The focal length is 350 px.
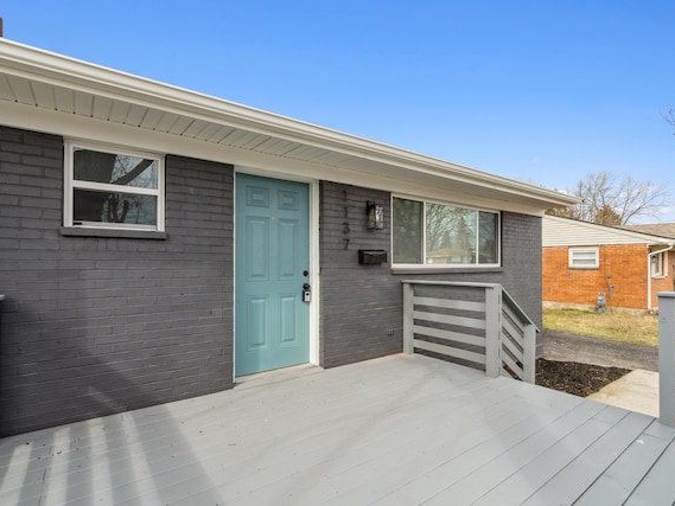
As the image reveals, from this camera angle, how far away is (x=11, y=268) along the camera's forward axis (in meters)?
2.31

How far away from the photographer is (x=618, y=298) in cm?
1350

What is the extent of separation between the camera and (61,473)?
1.85 meters

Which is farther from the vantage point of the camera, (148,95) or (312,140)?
(312,140)

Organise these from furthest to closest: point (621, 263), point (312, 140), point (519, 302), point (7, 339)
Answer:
point (621, 263), point (519, 302), point (312, 140), point (7, 339)

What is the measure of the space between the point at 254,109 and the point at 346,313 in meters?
2.39

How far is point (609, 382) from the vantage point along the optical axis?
583cm

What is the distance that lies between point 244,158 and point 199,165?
16.8 inches

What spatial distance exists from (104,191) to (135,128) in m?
0.56

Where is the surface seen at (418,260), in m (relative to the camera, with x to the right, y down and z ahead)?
(1.15, 0.10, 5.01)

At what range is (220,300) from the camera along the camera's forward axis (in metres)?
3.16

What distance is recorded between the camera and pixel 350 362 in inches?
160

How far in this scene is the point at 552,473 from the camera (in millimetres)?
1917

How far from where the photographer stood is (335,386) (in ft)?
10.8

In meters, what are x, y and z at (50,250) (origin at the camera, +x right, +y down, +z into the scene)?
(-2.06, -0.02, 2.44)

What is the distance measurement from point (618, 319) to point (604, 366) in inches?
276

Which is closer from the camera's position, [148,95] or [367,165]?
[148,95]

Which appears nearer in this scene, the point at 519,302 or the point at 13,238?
the point at 13,238

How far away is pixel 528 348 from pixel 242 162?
3.73m

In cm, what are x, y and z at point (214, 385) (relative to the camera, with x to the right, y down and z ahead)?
(-112, 120, 312)

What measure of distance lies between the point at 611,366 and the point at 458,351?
4.98m

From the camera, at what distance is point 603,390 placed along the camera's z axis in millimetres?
5378

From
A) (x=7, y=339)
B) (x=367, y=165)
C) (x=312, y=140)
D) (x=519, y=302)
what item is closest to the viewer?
(x=7, y=339)
